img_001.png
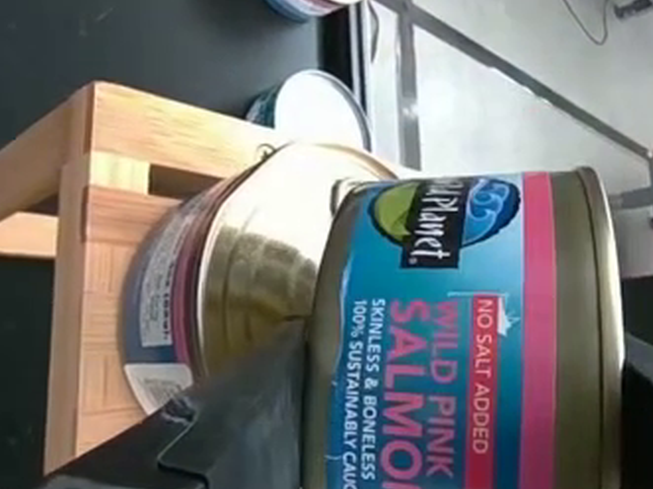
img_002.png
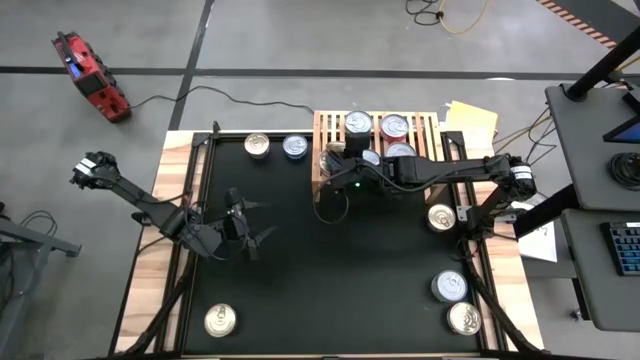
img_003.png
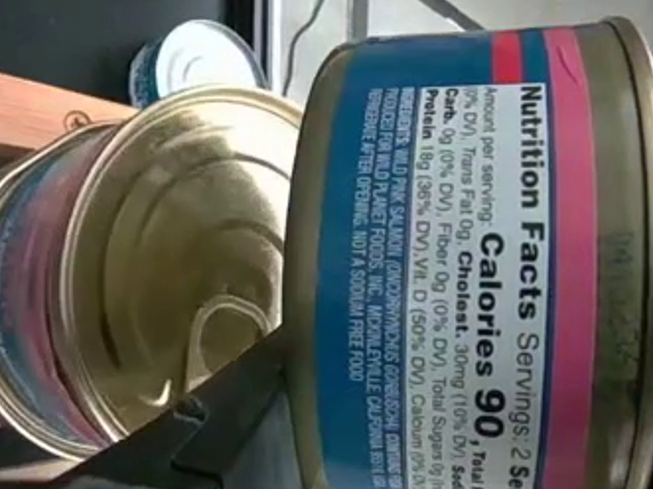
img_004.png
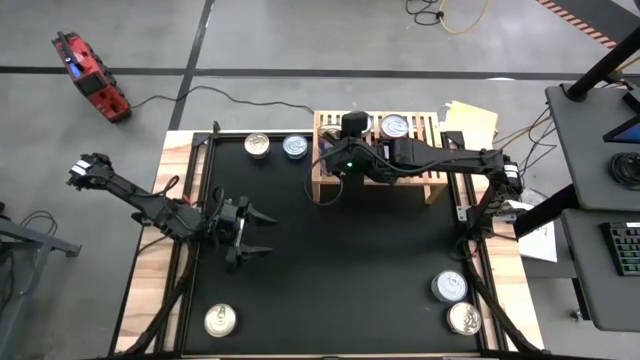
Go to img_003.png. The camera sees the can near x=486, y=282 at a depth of 2.9 inches.
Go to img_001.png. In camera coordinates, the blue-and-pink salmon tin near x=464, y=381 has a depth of 3.4 inches.
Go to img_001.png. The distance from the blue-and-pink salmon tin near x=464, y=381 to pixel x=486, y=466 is 0.5 inches.
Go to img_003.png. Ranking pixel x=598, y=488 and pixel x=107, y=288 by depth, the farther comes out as pixel x=107, y=288.
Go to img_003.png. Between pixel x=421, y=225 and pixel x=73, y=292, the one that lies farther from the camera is pixel x=73, y=292.
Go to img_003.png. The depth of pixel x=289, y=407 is 3.2 inches.
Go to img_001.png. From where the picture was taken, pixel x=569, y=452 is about 3.2 inches away.
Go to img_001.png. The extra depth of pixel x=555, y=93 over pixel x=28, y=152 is 97.3 inches.
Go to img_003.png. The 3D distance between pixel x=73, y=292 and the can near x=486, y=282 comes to 3.3 inches.
